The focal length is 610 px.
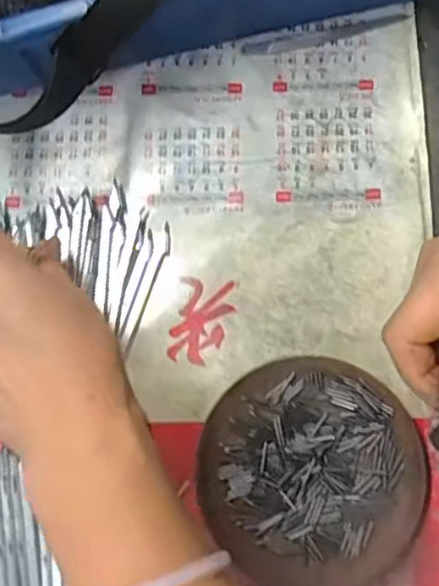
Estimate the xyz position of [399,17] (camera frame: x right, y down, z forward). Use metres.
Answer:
(0.115, -0.176, 0.376)

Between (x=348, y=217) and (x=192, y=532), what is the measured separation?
0.662 ft

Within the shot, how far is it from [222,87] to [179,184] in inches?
2.67

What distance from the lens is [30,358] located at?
0.252 meters

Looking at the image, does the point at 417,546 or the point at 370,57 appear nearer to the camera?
the point at 417,546

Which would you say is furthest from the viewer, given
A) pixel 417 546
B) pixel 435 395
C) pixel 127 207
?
pixel 127 207

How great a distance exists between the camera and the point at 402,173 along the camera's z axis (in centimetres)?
35.8

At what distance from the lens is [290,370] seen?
340mm

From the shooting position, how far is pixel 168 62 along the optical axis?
1.245ft

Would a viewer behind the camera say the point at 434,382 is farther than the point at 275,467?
No

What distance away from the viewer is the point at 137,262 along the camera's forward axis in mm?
359

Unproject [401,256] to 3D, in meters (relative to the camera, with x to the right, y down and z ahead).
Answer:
(0.107, -0.022, 0.354)

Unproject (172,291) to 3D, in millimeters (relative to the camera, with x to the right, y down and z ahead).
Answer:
(-27, -1, 362)

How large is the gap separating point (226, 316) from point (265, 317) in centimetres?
2.3

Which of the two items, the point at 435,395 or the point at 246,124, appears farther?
the point at 246,124

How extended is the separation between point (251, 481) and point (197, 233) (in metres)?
0.143

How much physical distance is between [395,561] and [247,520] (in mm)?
79

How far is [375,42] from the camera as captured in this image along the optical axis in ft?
1.222

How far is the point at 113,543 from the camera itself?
0.754 ft

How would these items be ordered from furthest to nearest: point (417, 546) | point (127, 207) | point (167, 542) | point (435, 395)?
point (127, 207) → point (417, 546) → point (435, 395) → point (167, 542)

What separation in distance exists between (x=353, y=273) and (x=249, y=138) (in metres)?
0.104

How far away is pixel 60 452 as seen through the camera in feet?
0.797

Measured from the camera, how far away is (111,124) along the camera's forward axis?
14.82 inches
